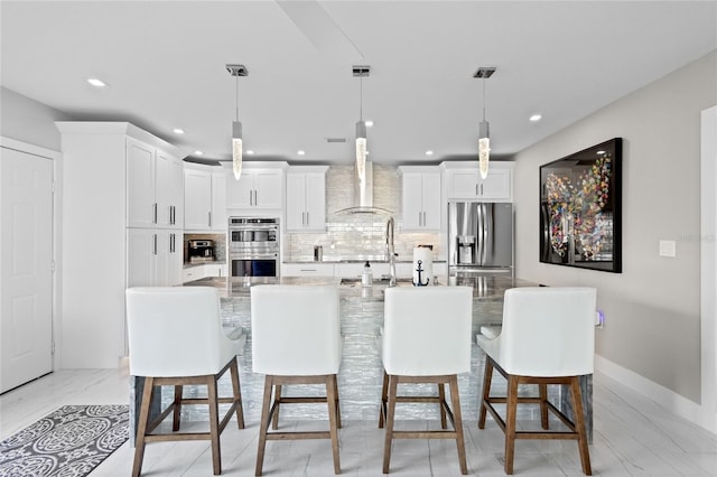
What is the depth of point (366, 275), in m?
3.104
